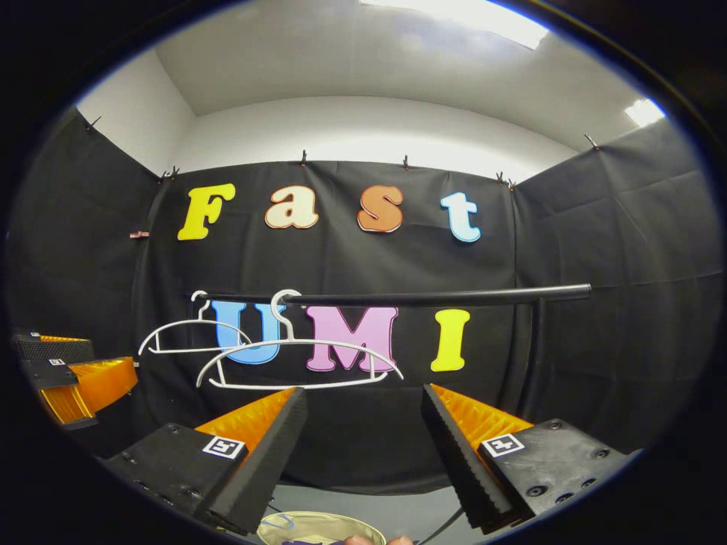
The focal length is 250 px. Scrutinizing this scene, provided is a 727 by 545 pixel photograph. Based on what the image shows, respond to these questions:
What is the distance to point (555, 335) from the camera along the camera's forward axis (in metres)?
0.770

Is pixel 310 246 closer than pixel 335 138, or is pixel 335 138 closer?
pixel 310 246

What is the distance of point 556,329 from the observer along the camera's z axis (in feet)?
2.531

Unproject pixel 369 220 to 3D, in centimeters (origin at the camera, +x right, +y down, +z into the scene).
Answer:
(2.8, -25.1, 100.8)

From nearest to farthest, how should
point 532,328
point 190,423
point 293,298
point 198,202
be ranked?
point 532,328
point 293,298
point 190,423
point 198,202

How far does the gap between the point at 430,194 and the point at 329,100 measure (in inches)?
53.28

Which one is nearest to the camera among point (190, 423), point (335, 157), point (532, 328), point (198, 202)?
point (532, 328)

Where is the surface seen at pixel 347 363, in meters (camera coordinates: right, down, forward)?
(-0.061, 0.389, 0.849)

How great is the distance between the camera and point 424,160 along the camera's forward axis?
1.160 metres

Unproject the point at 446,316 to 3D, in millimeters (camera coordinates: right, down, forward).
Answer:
(345, 204, 948)

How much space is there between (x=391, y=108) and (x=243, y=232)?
1.556 m

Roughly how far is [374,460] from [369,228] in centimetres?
118.6

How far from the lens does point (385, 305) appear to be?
0.983 ft

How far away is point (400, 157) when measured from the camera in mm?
1180

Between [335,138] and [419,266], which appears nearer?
[419,266]

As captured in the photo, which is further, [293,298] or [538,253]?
[538,253]

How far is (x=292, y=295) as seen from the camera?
14.84 inches

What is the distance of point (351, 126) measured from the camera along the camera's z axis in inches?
54.28

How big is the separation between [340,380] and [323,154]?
1.307m

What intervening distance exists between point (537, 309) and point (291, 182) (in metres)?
1.101

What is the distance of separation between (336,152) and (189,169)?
920 millimetres

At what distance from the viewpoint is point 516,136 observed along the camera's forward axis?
1537mm

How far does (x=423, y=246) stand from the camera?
3.295 feet
